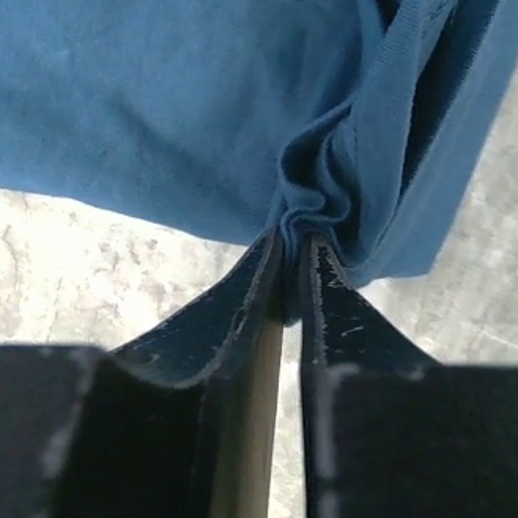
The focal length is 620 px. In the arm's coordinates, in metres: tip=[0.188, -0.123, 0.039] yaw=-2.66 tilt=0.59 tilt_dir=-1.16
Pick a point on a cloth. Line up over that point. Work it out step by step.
Cloth: at (221, 16)
Going straight down, the gripper lands at: (294, 205)
Gap right in the picture ~ -0.018 m
Gap up in the picture ~ 0.054 m
Picture right, in the arm's axes = (cos(yaw), sin(yaw)) = (cos(-2.66), sin(-2.66)) = (-0.886, -0.463)
Picture up, in the arm's axes = (-sin(yaw), cos(yaw)) = (0.463, -0.886)
Move = gap right * picture right + gap up * picture up = -0.018 * (-0.886, -0.463) + 0.054 * (0.463, -0.886) = (0.041, -0.040) m
New position = tip + move = (0.188, -0.123) + (0.041, -0.040) = (0.229, -0.163) m
Distance to move = sqrt(0.041**2 + (-0.040)**2) = 0.057 m
Lined up to begin with (within 0.02 m)? 0.057 >= 0.02, so no
